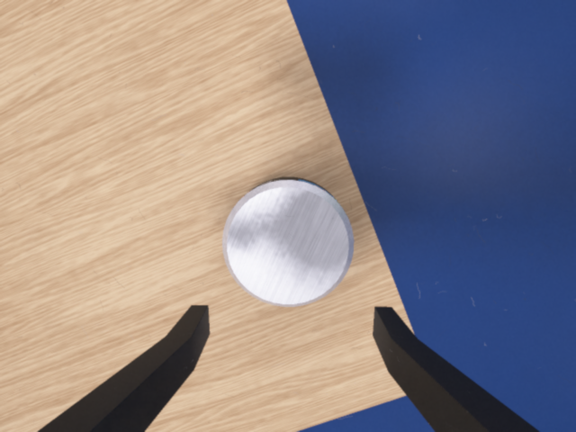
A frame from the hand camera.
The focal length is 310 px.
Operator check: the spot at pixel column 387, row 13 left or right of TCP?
Right, that's it.
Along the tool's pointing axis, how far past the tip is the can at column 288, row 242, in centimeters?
The can at column 288, row 242 is 8.0 centimeters ahead.
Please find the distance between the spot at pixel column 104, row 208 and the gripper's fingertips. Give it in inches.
About 7.2 inches from the spot at pixel column 104, row 208.
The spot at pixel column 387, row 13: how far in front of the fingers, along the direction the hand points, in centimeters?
Estimated 11.7 centimeters.
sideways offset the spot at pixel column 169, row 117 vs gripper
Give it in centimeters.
That's 8.5 centimeters left.
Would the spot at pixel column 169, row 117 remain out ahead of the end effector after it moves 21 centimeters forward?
no
